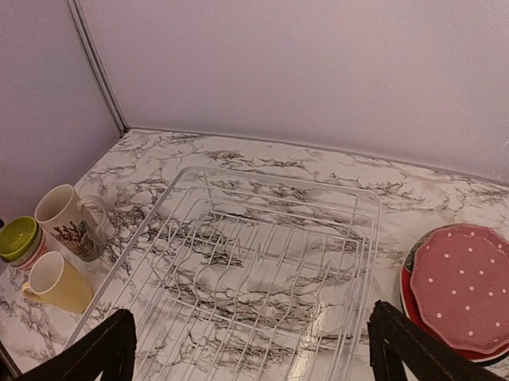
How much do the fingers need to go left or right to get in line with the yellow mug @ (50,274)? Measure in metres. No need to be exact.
Left: 0.33 metres.
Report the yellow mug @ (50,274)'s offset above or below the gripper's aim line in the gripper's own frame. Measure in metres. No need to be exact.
Down: 0.20 metres.
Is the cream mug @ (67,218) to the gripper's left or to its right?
Left.
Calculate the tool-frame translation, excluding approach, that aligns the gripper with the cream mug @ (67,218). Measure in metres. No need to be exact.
Left: 0.30 metres, then down: 0.13 metres.
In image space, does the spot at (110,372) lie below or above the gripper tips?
Below.
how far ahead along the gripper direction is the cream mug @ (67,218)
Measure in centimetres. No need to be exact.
27 centimetres.
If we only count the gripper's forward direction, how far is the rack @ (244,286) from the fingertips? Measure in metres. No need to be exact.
0.23 metres.
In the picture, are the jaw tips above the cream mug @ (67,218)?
No.
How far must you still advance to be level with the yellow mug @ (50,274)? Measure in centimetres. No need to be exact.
20 centimetres.
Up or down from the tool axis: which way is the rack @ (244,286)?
Down.
